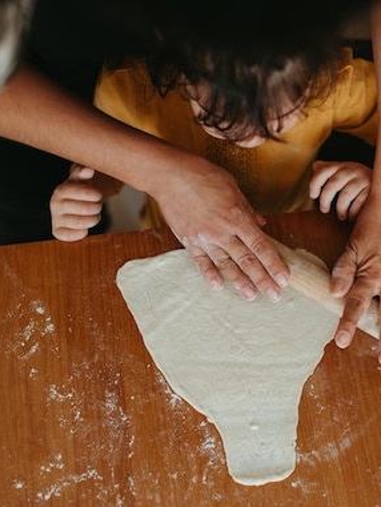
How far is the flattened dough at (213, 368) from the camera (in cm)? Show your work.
Opposite edges: (115, 275), (324, 352)
Real size ~ 25.2 cm
Apparent size = sqrt((324 - 115)**2 + (352 - 275)**2) = 223 px
Focal length ~ 770 px
Distance = focal length * real size / apparent size = 770 * 25.2 / 223 = 87.0 cm
